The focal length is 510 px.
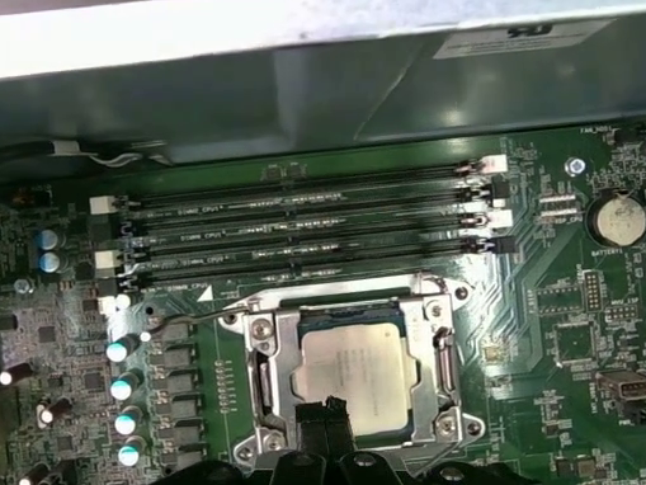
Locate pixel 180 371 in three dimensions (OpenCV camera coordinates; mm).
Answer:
(-57, 51, 199)

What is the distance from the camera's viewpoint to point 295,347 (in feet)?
0.65

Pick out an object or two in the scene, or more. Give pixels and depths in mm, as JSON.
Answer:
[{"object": "cpu", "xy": [355, 367], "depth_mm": 199}, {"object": "motherboard socket", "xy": [269, 365], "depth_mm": 199}]

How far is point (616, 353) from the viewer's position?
21.5 centimetres

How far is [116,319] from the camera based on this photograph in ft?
0.66

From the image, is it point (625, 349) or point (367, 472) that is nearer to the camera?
point (367, 472)

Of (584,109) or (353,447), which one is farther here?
(584,109)

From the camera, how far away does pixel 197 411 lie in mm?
198

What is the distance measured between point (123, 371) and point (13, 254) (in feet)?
0.21

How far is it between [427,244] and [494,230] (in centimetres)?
2.6

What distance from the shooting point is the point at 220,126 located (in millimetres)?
151

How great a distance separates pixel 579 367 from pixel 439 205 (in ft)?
0.29

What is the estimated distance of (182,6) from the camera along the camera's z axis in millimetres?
53

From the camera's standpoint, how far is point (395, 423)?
0.661ft

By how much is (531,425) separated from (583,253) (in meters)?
0.07

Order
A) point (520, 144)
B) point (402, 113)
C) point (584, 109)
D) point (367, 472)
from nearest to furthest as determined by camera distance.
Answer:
point (367, 472) < point (402, 113) < point (584, 109) < point (520, 144)

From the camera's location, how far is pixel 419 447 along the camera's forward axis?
0.683ft

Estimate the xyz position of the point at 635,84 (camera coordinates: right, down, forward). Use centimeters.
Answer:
(9.2, -4.7, 15.3)
